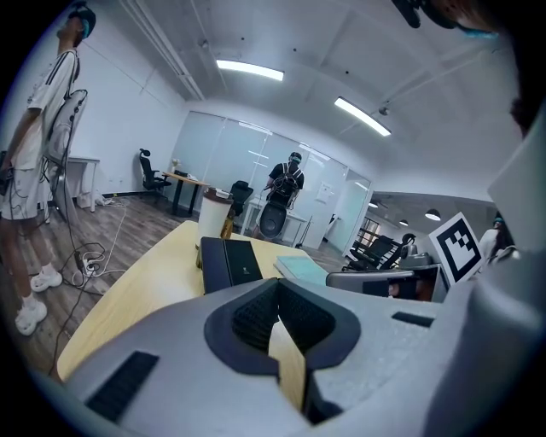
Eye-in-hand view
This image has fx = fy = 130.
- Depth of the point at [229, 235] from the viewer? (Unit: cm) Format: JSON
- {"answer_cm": 39.6}
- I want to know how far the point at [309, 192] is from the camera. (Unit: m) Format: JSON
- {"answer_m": 3.040}
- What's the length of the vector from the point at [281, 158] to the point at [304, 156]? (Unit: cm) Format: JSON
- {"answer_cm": 56.8}
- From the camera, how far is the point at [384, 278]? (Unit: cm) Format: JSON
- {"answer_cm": 9.7}
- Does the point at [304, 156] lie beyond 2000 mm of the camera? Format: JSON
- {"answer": true}
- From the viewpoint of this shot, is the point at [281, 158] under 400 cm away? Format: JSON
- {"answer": true}
